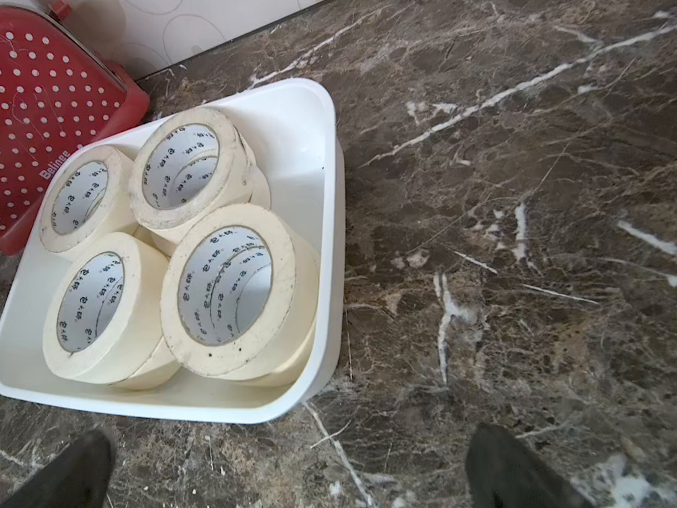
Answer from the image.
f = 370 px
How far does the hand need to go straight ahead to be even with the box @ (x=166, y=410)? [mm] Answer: Roughly 108 millimetres ahead of the tips.
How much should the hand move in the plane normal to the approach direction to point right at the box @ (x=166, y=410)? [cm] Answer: The sideways and vertical offset from the gripper's axis to the box @ (x=166, y=410) is 8.5 centimetres to the left and 11.9 centimetres down.
